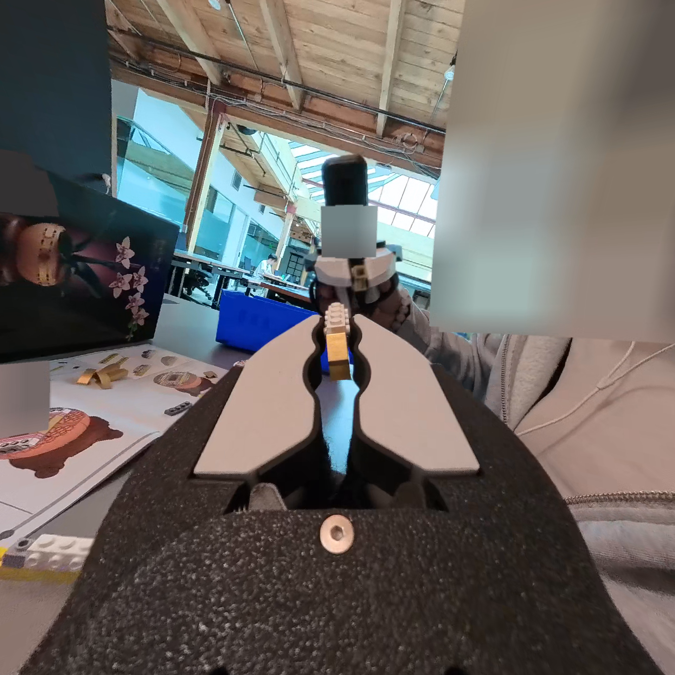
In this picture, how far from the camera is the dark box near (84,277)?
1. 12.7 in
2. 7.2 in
1
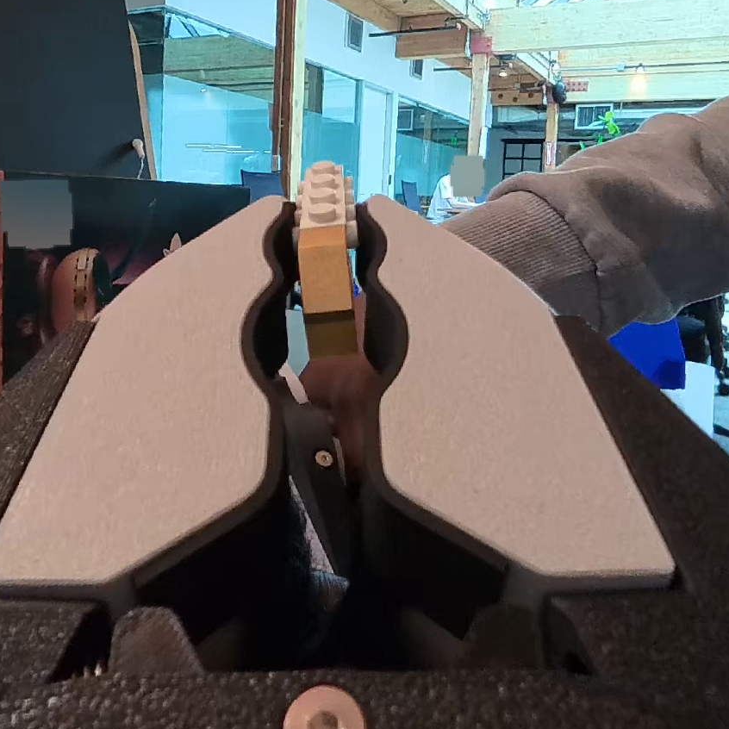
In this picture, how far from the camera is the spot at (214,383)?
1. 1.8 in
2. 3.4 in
2
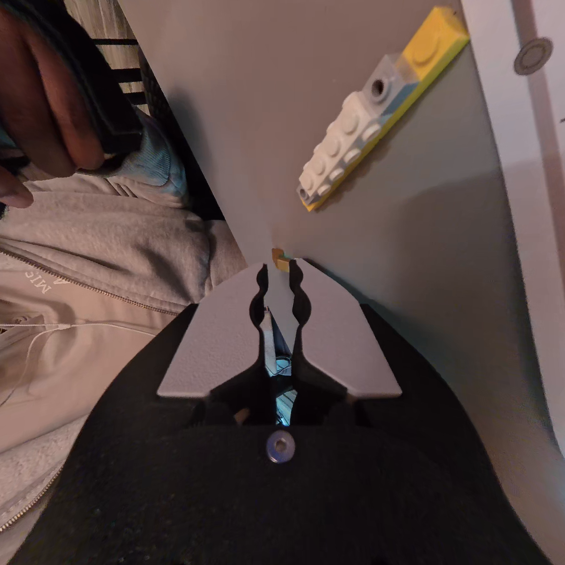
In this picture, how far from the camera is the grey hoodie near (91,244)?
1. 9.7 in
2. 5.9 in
1
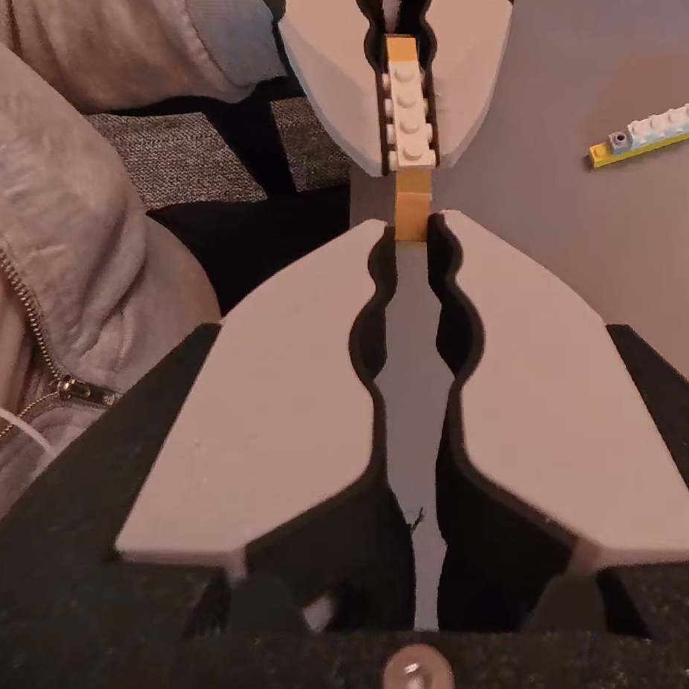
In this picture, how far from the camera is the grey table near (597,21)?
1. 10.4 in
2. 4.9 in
1
